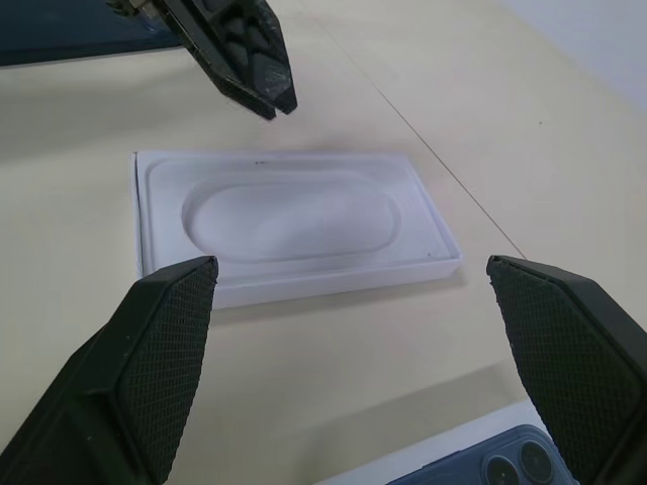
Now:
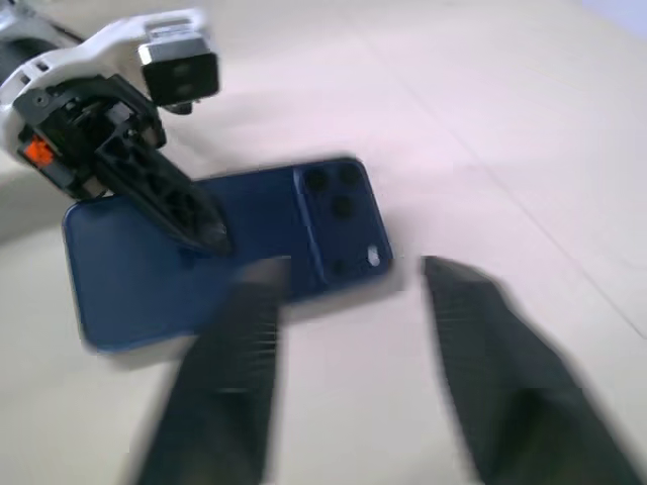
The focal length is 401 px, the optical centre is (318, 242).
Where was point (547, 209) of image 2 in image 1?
[337, 56]
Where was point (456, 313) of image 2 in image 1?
on the gripper
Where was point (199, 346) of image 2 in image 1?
on the gripper
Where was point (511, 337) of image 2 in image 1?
on the gripper
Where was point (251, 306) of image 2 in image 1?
on the gripper
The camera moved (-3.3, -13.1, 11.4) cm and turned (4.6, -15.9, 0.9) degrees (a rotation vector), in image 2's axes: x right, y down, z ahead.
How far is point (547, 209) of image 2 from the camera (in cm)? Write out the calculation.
In image 1: (337, 56)
Lens distortion: small
With the camera's turn undone = (337, 56) rotated by (-4.6, 15.9, -0.9) degrees = (448, 84)
Parallax in y = 84 - 209 = -125 px
Pixels from centre = 84 - 242 = -158 px
Depth = (focal length · move down - pixels from centre · move ahead) / parallax = (401 · (-13.1) - (-158) · 11.4) / (-125) = (-5253.1 - (-1801.2)) / (-125) = -3451.9 / (-125) = 27.6 cm
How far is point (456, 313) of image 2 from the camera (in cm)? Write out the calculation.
In image 1: it moves with the camera, so can't triangulate
Depth ≈ 7.9 cm
